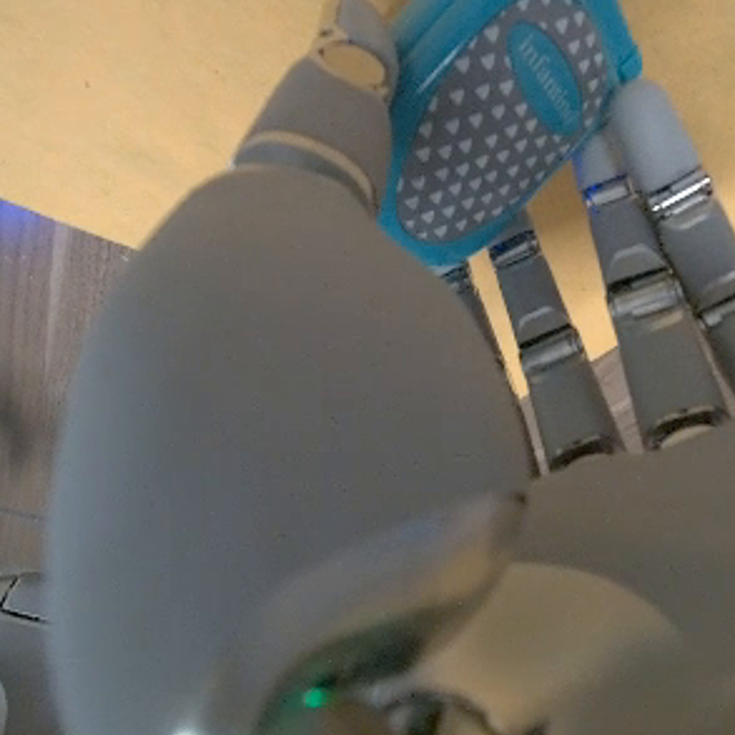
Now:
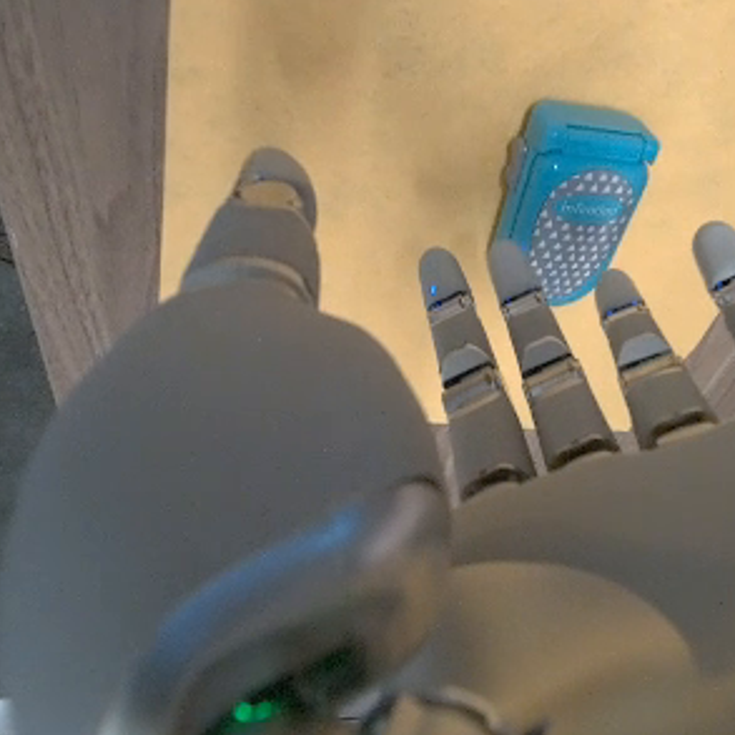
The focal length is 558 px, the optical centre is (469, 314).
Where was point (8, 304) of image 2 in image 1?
out of view
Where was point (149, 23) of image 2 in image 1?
out of view
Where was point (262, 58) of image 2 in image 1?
out of view
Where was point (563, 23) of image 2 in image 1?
out of view
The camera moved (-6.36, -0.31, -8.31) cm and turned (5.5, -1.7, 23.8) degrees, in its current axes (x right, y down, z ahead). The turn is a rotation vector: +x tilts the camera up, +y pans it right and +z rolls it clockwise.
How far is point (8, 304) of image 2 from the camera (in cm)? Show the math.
In image 1: out of view, so can't triangulate
Estimated depth ≈ 110.0 cm
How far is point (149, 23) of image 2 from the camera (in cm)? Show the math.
In image 1: out of view, so can't triangulate
Estimated depth ≈ 17.8 cm
